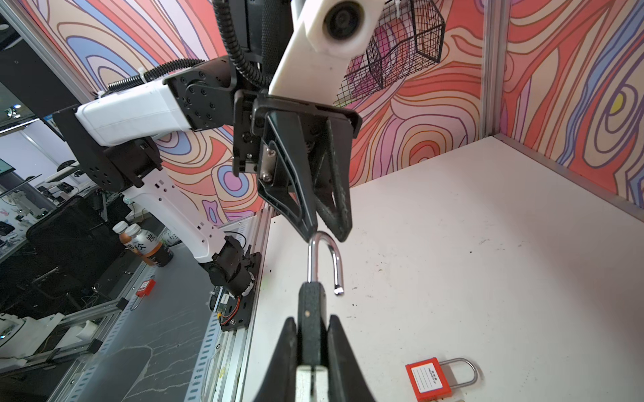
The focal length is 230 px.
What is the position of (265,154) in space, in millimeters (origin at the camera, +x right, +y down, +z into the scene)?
(-33, -32, 169)

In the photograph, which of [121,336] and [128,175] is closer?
[128,175]

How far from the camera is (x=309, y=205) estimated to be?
0.416 ft

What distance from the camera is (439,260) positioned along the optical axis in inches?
17.28

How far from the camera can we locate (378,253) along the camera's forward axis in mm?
503

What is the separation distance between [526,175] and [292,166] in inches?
24.37

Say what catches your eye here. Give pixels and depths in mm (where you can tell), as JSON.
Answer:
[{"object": "steel shackle", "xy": [335, 264]}, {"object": "black padlock", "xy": [312, 303], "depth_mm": 96}]

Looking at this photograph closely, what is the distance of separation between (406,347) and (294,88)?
390 mm

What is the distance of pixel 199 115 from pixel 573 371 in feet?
1.725

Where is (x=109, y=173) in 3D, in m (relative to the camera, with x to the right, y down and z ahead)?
(-0.298, -0.038, 0.337)

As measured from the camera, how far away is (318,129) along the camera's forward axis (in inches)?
6.53

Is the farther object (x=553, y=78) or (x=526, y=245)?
(x=553, y=78)

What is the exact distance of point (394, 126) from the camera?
687 mm

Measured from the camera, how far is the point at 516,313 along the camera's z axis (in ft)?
1.101

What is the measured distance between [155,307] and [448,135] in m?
1.016

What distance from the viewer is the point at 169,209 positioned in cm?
41.0

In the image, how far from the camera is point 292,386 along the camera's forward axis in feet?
0.208

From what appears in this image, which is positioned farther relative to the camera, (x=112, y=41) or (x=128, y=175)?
(x=112, y=41)
